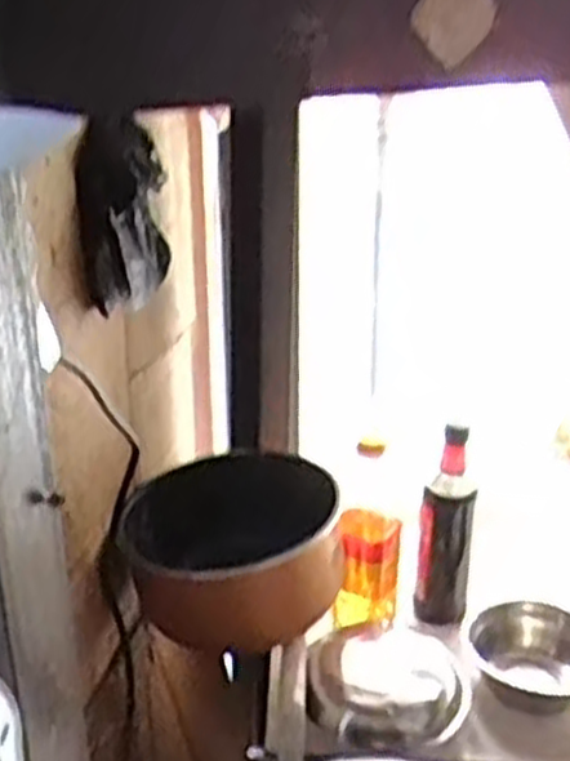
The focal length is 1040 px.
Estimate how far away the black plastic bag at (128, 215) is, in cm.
92.2
